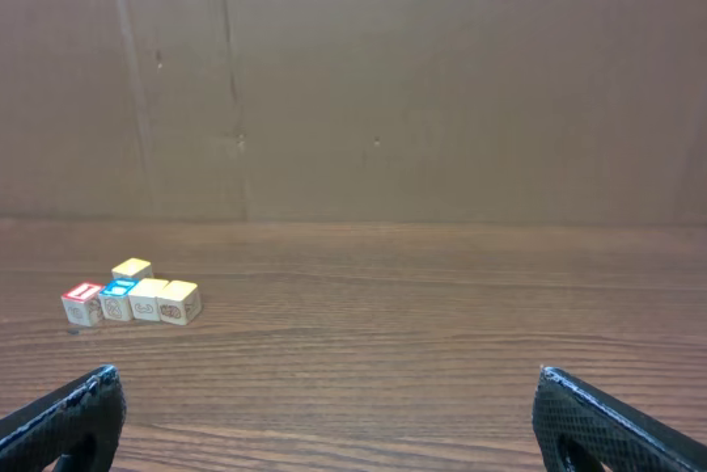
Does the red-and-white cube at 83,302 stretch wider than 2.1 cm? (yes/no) yes
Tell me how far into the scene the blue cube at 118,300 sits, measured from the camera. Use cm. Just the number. 41.7
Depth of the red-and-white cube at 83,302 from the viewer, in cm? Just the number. 41.0
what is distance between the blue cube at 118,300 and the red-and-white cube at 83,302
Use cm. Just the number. 3.2
